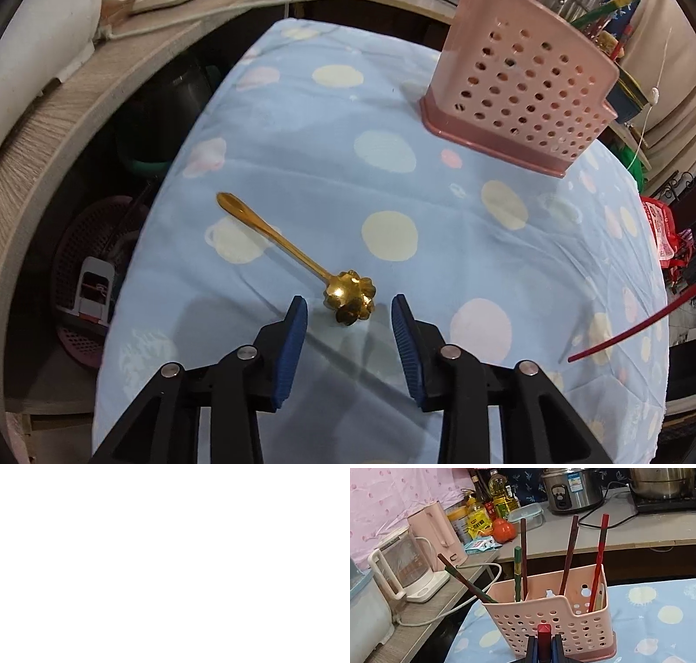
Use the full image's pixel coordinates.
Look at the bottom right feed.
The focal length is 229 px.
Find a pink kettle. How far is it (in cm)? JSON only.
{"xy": [437, 532], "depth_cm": 66.3}
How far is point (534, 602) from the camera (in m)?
0.31
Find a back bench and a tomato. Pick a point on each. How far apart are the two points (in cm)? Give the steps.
Back bench: at (655, 531), depth ~ 60.5 cm
Tomato: at (504, 529), depth ~ 84.6 cm
Offset in the image plane ~ 48.5 cm
Depth offset = 84.6 - 60.5 = 24.1 cm
Straight-line distance = sqrt(offset in the image plane**2 + depth offset**2) = sqrt(48.5**2 + 24.1**2) = 54.2 cm
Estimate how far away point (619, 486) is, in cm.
107.9
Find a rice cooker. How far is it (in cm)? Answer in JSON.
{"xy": [570, 480], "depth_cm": 81.6}
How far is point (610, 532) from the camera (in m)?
0.67
